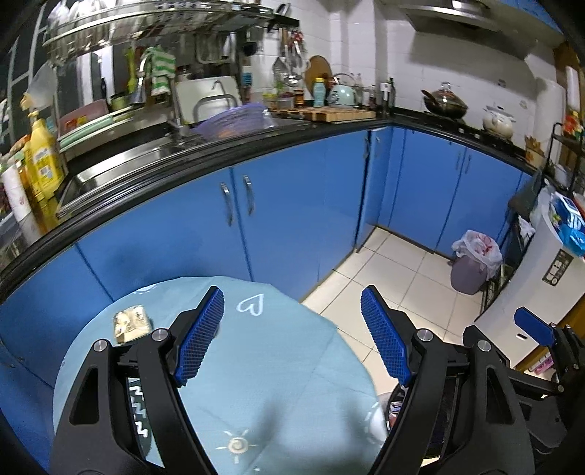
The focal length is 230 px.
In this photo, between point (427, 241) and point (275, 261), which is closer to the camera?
point (275, 261)

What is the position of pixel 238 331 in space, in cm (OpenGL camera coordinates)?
(-8.1, -14.6, -31.7)

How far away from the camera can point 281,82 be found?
99.6cm

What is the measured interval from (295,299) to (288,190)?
0.542 meters

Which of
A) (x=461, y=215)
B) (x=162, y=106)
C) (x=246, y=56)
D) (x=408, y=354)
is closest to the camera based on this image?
(x=408, y=354)

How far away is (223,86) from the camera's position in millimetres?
793

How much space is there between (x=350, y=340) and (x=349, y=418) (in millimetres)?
749

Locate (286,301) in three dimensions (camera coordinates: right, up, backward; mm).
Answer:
(-9, -110, -367)

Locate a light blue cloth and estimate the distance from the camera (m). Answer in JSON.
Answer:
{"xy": [278, 369], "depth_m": 0.266}

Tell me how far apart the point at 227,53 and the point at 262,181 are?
740mm

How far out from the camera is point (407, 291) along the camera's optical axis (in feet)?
3.547

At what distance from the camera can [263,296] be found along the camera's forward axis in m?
0.377

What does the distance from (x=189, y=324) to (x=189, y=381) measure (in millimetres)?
252

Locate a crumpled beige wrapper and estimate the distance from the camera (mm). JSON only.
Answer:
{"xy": [131, 323], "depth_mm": 281}

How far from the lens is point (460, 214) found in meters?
1.058

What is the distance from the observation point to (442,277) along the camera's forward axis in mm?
1140

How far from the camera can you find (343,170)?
34.34 inches

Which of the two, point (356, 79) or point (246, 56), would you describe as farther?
point (356, 79)

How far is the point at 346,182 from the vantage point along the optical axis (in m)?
0.934
